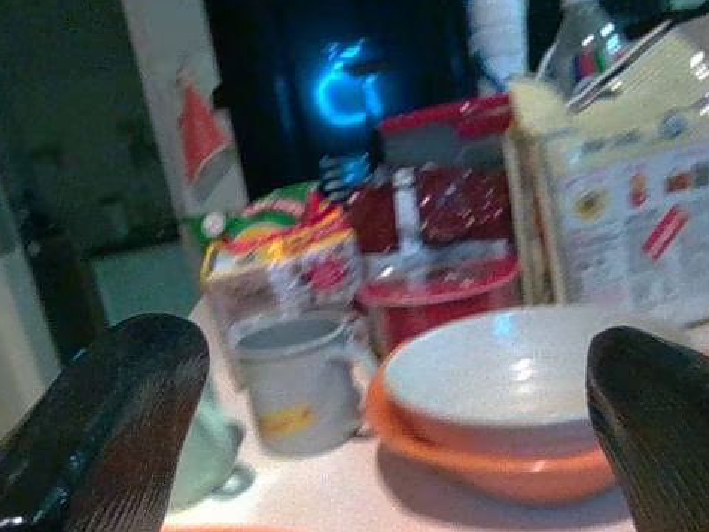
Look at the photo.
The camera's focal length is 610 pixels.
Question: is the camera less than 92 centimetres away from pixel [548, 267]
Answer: yes

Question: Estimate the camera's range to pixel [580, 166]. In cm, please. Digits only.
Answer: 45.1

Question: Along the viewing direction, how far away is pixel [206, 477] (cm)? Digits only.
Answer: 37.4

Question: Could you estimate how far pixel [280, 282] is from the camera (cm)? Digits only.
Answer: 53.4

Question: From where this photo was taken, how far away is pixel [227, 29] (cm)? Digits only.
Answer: 66.3

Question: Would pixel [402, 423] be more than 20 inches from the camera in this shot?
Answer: no

